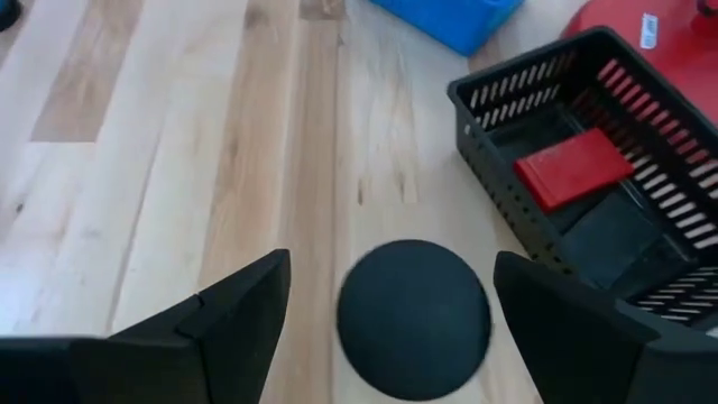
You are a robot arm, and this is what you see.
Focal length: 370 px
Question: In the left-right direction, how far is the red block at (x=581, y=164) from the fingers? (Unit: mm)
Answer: 122 mm to the right

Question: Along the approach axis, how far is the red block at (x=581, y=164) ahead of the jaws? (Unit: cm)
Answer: 11.6 cm

